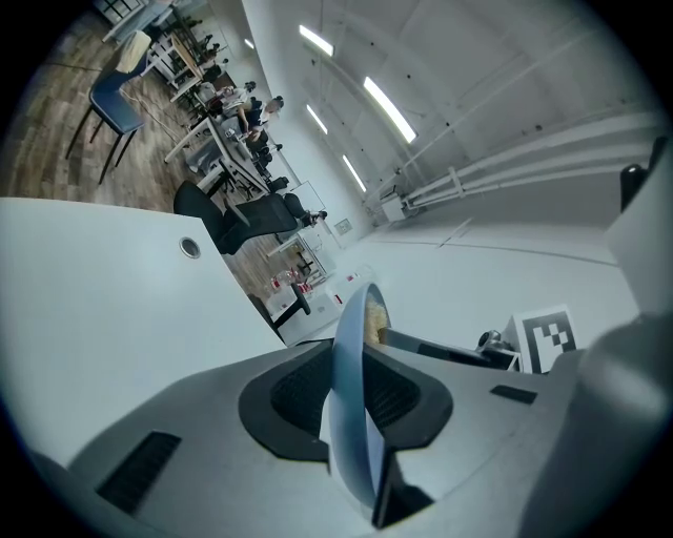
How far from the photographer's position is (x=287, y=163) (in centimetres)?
475.0

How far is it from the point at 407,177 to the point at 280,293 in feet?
10.947

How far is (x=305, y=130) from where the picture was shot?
453.2cm

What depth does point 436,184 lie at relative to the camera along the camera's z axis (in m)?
1.840

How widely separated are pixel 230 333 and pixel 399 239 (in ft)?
9.685

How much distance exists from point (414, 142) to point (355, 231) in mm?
3424

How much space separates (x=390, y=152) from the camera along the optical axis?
3176 millimetres

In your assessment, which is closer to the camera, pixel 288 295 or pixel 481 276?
pixel 481 276

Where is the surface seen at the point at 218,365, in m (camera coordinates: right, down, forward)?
(-0.232, 0.185, 0.230)

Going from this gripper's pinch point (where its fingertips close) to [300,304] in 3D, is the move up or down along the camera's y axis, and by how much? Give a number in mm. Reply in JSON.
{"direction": "down", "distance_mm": 197}

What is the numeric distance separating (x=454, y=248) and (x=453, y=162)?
6.418ft

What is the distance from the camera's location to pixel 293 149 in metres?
4.663

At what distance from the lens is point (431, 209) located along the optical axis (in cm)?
306.0

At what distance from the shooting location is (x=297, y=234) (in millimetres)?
2802

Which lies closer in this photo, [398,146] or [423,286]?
[423,286]

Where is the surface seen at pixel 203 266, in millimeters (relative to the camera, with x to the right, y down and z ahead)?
(-349, -3, 333)

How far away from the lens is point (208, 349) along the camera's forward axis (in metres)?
0.232

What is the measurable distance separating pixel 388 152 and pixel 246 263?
383.4cm

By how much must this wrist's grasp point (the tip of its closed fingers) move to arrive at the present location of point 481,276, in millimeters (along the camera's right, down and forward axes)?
(901, 6, 729)

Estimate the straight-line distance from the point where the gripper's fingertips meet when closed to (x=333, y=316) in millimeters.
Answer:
1384

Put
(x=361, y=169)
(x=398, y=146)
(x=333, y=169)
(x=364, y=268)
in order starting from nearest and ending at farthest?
(x=364, y=268), (x=398, y=146), (x=361, y=169), (x=333, y=169)

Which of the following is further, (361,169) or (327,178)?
(327,178)

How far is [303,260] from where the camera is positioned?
524.1 cm

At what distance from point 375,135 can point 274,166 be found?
3.512m

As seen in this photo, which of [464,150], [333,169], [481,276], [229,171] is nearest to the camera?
[481,276]

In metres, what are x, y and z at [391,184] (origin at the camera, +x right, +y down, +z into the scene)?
(1.251, -2.055, 3.570)

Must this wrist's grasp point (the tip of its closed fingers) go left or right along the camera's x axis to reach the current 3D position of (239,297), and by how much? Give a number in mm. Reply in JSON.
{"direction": "left", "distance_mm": 297}
